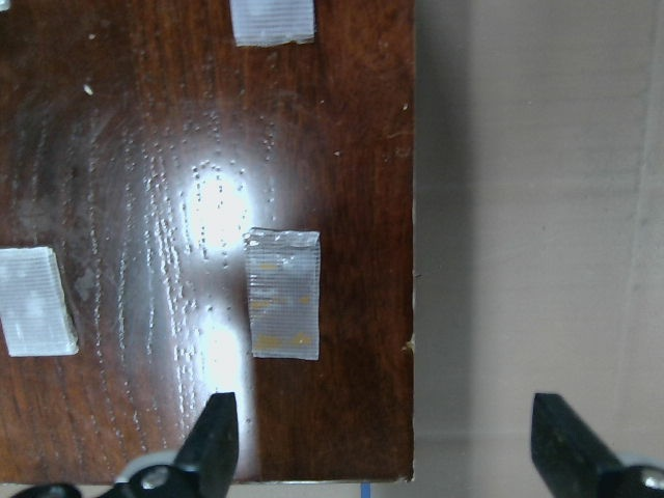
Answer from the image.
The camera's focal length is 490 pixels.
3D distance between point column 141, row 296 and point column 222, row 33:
11.8 cm.
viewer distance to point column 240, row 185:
20.5 cm.
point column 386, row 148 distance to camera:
19.9 cm.
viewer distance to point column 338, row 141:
19.9 cm.
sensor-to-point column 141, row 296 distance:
21.9 cm.
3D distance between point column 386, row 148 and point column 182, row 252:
9.9 cm.
